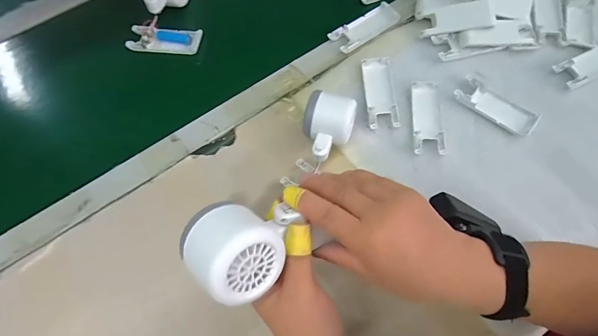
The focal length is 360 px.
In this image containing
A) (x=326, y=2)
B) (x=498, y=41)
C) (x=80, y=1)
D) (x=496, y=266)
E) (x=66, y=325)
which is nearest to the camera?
(x=496, y=266)

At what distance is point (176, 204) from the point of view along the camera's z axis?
0.445 meters

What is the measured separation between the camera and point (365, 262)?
25.0 centimetres

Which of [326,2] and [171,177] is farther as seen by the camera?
[326,2]

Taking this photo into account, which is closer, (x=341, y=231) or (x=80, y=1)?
(x=341, y=231)

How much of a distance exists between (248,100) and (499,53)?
1.157ft

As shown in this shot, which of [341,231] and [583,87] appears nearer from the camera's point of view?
[341,231]

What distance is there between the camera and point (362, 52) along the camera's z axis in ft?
1.603

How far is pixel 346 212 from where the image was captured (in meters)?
0.263

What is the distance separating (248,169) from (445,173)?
0.798 feet

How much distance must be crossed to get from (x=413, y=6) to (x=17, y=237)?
23.10 inches

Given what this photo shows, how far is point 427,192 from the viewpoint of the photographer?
0.418m

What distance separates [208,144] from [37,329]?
264 mm

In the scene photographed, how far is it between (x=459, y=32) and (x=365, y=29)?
0.128m

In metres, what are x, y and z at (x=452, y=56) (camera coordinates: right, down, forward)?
(0.209, -0.151, 0.464)

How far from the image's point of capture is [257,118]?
0.483 m

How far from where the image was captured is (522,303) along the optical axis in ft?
0.825

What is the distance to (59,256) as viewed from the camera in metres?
0.432

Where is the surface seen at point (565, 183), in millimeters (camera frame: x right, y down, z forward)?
(319, 19, 398)

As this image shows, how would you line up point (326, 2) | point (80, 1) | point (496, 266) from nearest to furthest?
point (496, 266), point (326, 2), point (80, 1)

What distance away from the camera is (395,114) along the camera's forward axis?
44.8cm

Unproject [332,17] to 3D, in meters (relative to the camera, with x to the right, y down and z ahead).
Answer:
(0.056, -0.241, 0.566)

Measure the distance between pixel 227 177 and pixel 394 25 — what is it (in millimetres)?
316
